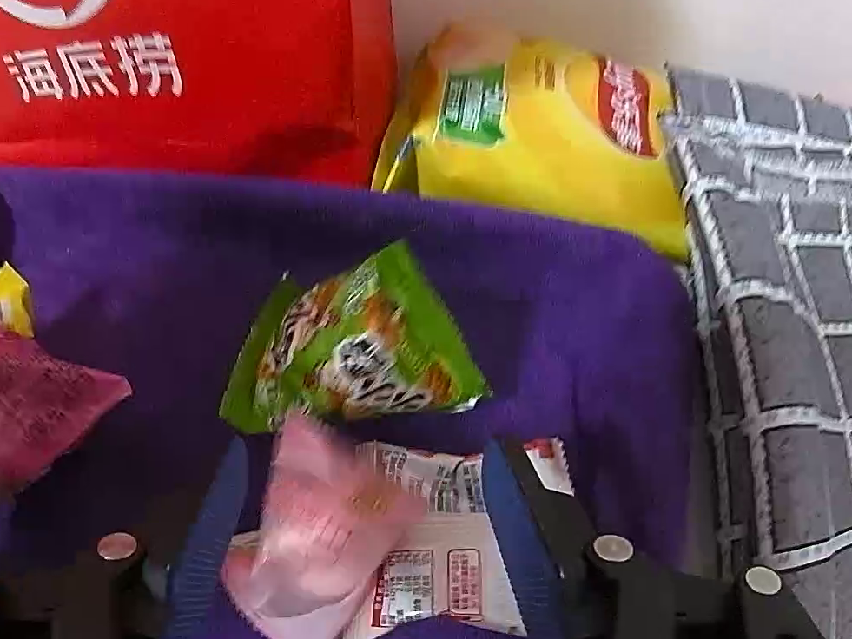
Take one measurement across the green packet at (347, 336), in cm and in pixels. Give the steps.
True span ≈ 4.5 cm
Opposite edges: (341, 275), (356, 419)
Apparent span = √((356 − 341)² + (419 − 275)²) = 145 px
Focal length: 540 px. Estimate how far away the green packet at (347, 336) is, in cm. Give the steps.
Depth = focal length × true span / apparent span = 540 × 4.5 / 145 = 16.8 cm
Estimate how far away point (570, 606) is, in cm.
6.6
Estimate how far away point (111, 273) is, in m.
0.230
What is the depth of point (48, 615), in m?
0.061
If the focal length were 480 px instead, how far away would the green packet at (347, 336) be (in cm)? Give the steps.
Depth = focal length × true span / apparent span = 480 × 4.5 / 145 = 14.9 cm
